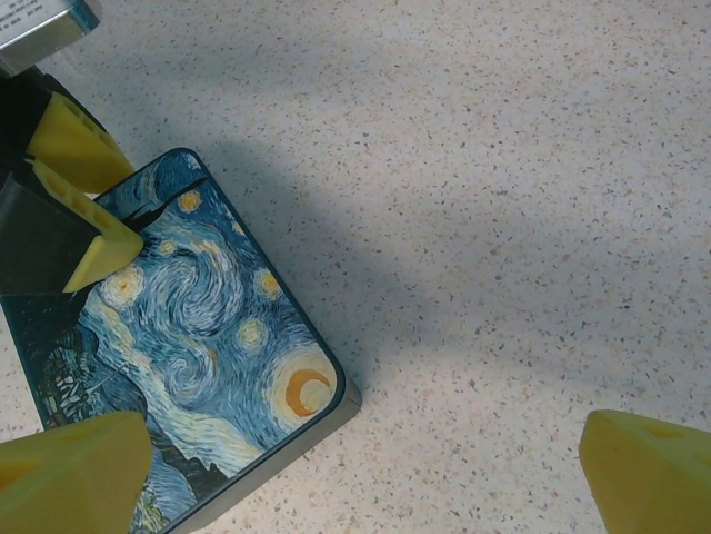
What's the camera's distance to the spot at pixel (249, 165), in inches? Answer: 13.0 inches.
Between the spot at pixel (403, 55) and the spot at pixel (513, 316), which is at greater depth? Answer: The spot at pixel (403, 55).
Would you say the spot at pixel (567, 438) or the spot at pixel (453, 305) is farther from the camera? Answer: The spot at pixel (453, 305).
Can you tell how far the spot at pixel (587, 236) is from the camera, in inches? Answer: 10.8 inches.
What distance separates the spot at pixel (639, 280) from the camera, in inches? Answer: 10.2 inches.
